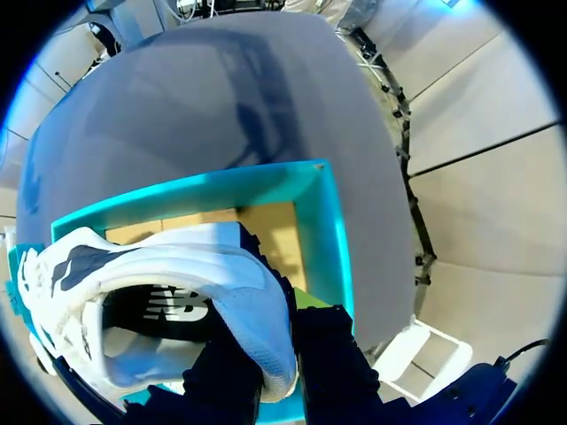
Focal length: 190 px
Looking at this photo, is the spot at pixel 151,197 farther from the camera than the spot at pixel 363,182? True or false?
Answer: False
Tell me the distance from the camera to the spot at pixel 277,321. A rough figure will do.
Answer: That's 7 cm.
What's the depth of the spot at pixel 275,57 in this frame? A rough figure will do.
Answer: Estimated at 31 cm.
